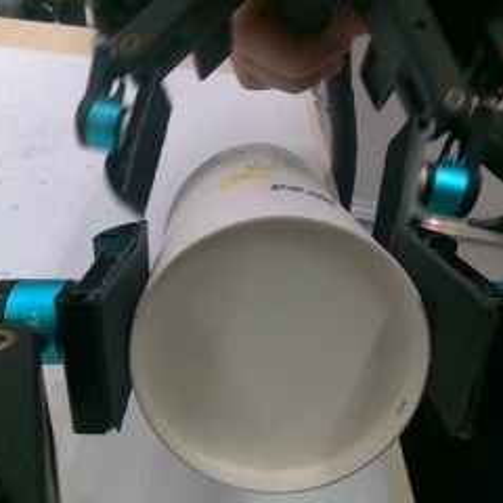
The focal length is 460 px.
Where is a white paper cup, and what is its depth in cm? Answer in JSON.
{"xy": [279, 344], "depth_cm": 8.3}
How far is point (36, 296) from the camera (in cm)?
8.2
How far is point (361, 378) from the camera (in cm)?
8.5
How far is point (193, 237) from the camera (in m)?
0.079
